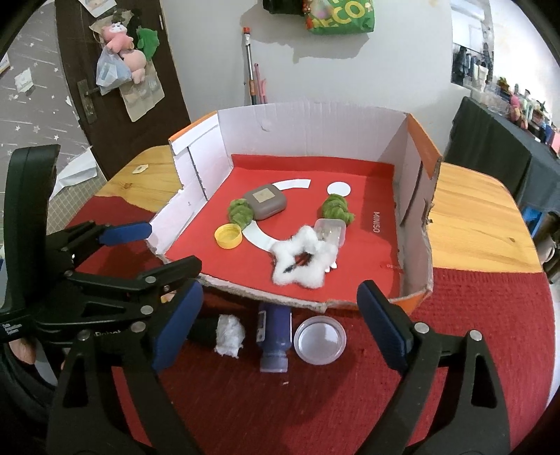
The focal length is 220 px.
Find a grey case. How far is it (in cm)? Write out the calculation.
Pixel: (268, 202)
Edge pixels: (250, 208), (282, 192)
Size in the image = √((282 − 250)² + (208 − 192)²) = 36 px
Physical size ≈ 4.4 cm
Depth = focal length × physical size ÷ size in the image = 220 × 4.4 ÷ 36 = 26.9 cm
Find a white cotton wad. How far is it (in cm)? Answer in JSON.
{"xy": [229, 334], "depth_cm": 15.1}
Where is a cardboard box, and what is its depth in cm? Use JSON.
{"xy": [308, 130], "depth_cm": 27.7}
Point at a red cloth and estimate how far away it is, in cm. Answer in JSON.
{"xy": [315, 403], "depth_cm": 12.0}
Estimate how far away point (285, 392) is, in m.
0.129
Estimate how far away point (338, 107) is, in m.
0.241
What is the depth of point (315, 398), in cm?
12.2
